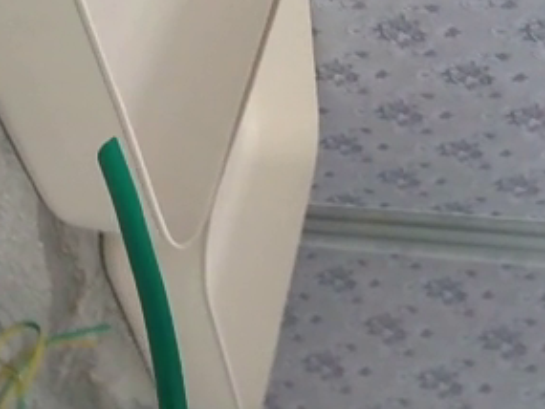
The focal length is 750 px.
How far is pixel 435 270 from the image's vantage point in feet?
3.146

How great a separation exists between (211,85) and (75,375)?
0.684 feet

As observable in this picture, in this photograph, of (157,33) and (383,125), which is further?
(383,125)

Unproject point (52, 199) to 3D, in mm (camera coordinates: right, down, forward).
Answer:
(-114, -2, 380)

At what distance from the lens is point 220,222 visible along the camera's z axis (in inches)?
29.57

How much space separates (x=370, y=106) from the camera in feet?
2.701

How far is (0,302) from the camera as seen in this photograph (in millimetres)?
367

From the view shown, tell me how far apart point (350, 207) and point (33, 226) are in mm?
628

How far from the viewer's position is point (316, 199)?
0.983 metres

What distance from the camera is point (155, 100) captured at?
0.496 metres

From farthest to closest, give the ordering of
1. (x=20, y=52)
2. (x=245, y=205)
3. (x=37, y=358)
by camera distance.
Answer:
1. (x=245, y=205)
2. (x=37, y=358)
3. (x=20, y=52)

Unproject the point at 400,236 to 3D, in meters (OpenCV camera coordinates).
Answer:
(0.157, 0.039, 0.975)

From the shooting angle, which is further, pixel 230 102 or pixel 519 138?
pixel 519 138

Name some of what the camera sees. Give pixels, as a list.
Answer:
- green cable [144, 279]

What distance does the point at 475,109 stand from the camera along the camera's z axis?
0.804 metres

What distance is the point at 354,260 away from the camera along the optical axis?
98.1 centimetres

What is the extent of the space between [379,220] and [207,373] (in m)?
0.483

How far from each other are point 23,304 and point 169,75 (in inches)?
7.76
